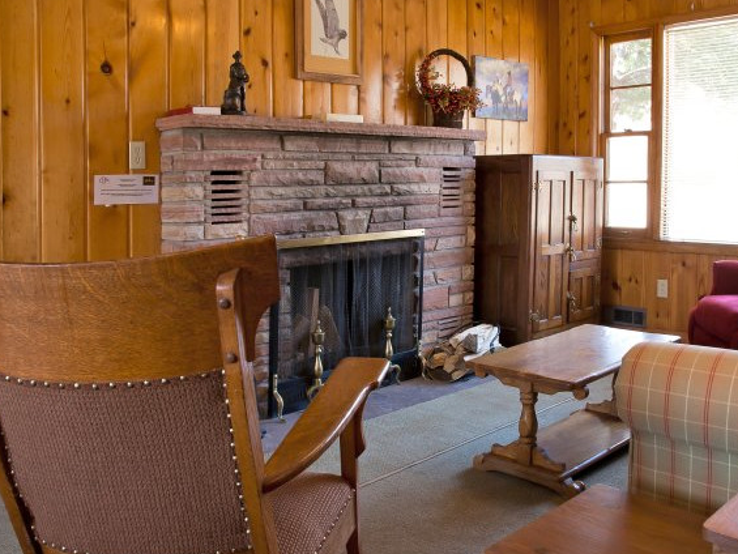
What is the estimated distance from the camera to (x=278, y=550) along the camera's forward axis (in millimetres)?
1389

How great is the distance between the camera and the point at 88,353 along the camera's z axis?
1205mm

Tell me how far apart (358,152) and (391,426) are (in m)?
1.41

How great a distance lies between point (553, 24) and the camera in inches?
226

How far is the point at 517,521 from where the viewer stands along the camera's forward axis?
2.63 metres

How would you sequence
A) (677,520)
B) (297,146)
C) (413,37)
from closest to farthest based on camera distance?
(677,520) → (297,146) → (413,37)

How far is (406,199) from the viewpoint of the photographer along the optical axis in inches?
176

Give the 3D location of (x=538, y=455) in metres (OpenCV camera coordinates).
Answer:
(0.61, 0.64, 2.96)

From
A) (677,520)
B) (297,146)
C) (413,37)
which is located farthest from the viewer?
(413,37)

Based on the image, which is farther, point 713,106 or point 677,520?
point 713,106

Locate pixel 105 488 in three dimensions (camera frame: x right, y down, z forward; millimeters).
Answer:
(-403, 323, 1280)

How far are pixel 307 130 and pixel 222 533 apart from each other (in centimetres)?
275

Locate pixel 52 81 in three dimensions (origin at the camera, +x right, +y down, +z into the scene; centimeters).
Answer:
(-125, -77, 329)

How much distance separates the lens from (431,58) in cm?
470

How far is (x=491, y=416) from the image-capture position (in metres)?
3.76

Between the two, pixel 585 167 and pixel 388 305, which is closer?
pixel 388 305

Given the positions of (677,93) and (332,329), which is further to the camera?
(677,93)

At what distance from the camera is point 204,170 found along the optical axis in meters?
3.53

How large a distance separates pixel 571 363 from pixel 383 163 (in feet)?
5.71

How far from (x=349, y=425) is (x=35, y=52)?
2.22m

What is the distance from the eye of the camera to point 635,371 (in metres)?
1.95

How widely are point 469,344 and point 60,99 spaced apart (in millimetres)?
2437

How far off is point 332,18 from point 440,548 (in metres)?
2.84
